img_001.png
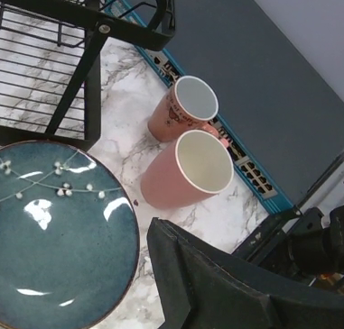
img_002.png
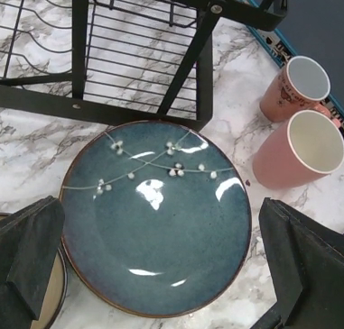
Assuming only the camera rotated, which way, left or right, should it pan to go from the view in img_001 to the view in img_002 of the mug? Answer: Left.
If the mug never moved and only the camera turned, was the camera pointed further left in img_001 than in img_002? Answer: No.
